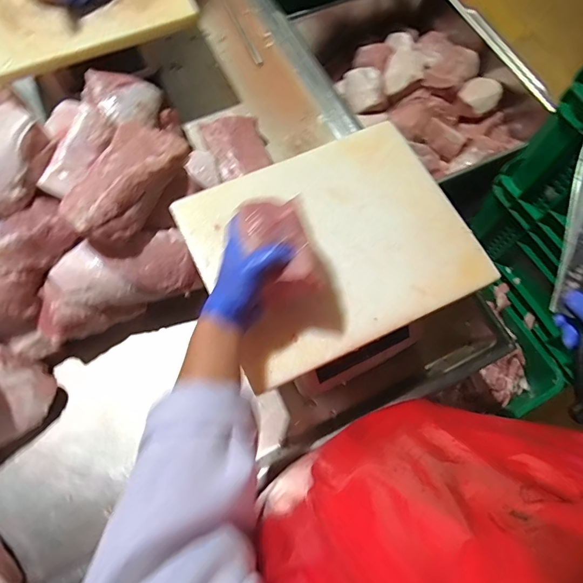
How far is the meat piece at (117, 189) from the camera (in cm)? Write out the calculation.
Edges: (168, 130), (84, 237)
Physical size ≈ 20.6 cm
Size in the image = √((168 − 84)² + (237 − 130)²) = 136 px
Focal length ≈ 410 px
Depth = focal length × physical size ÷ size in the image = 410 × 20.6 ÷ 136 = 62.1 cm
